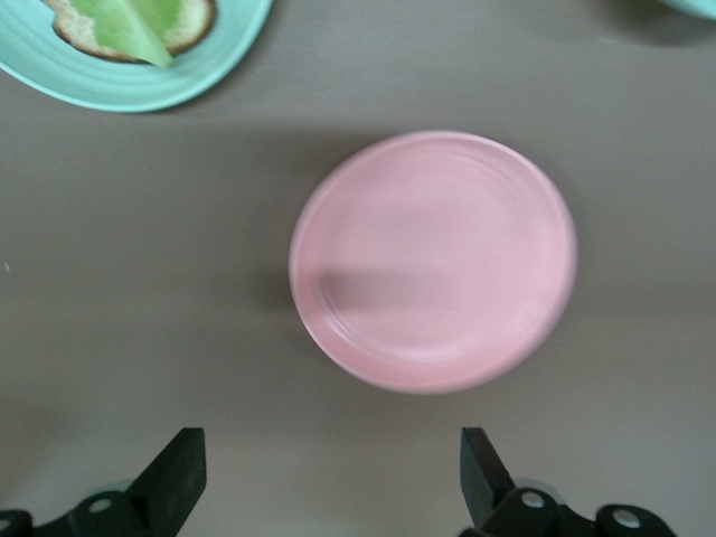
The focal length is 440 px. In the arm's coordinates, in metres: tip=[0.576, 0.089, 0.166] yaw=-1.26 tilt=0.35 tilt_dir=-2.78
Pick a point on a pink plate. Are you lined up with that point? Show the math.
Pink plate: pixel (433, 246)
Where the gripper would land: (341, 258)
Gap right in the image ~ 0.068 m
Gap up in the image ~ 0.006 m
Image right, in the arm's axes = (cos(yaw), sin(yaw)) = (cos(-1.26), sin(-1.26)) = (0.306, -0.952)
Image up, in the arm's axes = (-sin(yaw), cos(yaw)) = (0.952, 0.306)
Move = gap right * image right + gap up * image up = 0.068 * (0.306, -0.952) + 0.006 * (0.952, 0.306) = (0.027, -0.063) m
Goal = tip + move = (0.576, 0.089) + (0.027, -0.063) = (0.603, 0.026) m
Length of the move = sqrt(0.027**2 + (-0.063)**2) = 0.069 m
Lined up (within 0.02 m)? 0.069 >= 0.02, so no
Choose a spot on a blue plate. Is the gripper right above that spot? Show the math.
Blue plate: pixel (36, 56)
Where the gripper would land: (341, 258)
Gap right in the image ~ -0.174 m
Gap up in the image ~ 0.137 m
Image right, in the arm's axes = (cos(yaw), sin(yaw)) = (cos(-1.26), sin(-1.26)) = (0.306, -0.952)
Image up, in the arm's axes = (-sin(yaw), cos(yaw)) = (0.952, 0.306)
Move = gap right * image right + gap up * image up = -0.174 * (0.306, -0.952) + 0.137 * (0.952, 0.306) = (0.077, 0.208) m
Goal = tip + move = (0.576, 0.089) + (0.077, 0.208) = (0.653, 0.297) m
Length of the move = sqrt(0.077**2 + 0.208**2) = 0.222 m
Lined up (within 0.02 m)? 0.222 >= 0.02, so no
